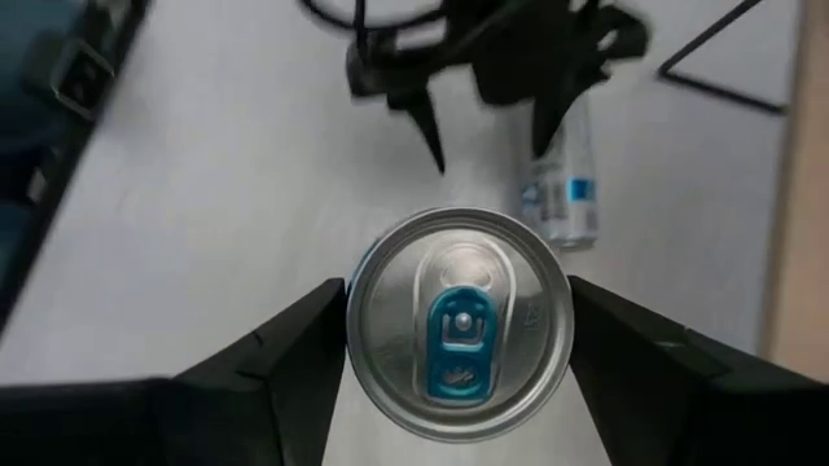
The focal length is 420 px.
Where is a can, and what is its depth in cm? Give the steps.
Location: (459, 325)
Edges: (347, 325), (573, 325)
Size in the image = 573 - 347 = 226 px
Physical size ≈ 5.1 cm
Depth = focal length · physical size / size in the image = 420 · 5.1 / 226 = 9.5 cm
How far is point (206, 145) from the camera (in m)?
0.346
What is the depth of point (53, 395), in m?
0.035
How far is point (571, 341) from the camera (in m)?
0.094
